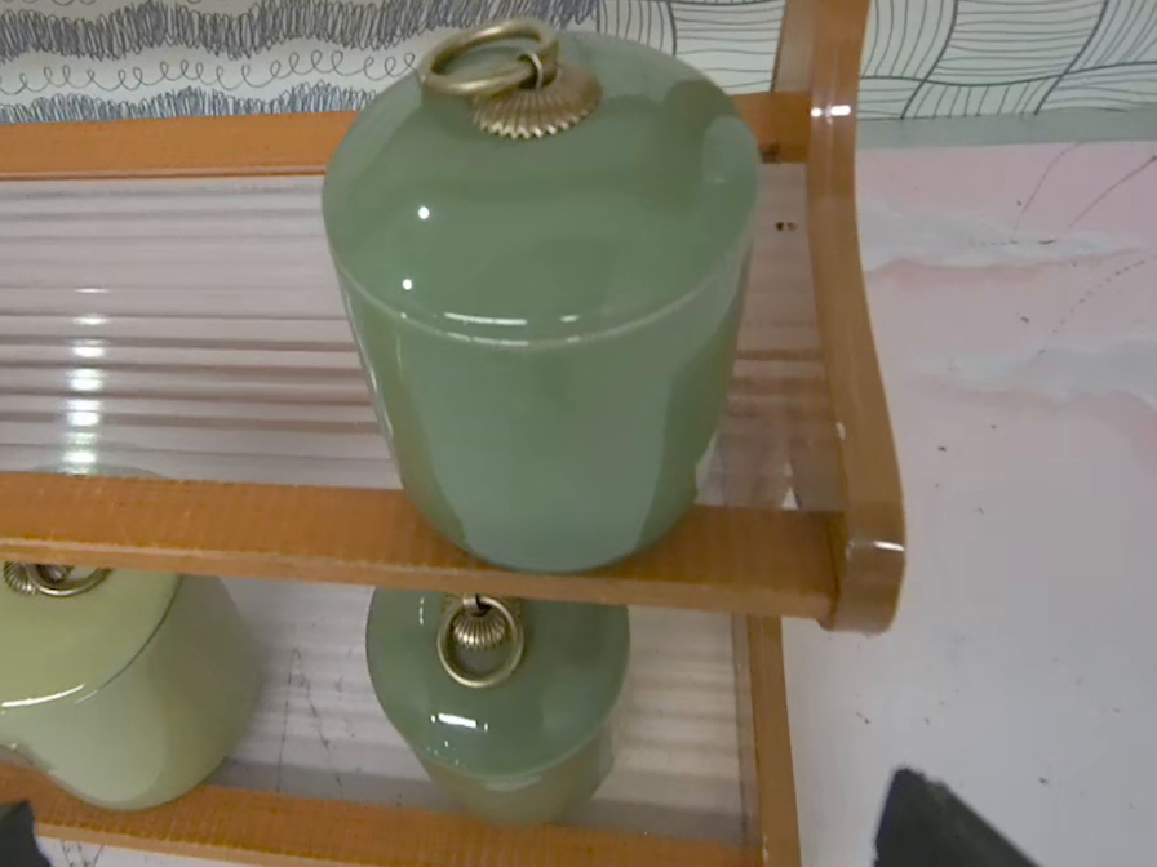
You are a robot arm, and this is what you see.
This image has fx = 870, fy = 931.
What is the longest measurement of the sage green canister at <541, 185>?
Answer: 9.5 cm
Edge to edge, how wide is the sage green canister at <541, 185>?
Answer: 6.7 cm
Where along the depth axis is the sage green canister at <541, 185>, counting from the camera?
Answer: 13.3 cm
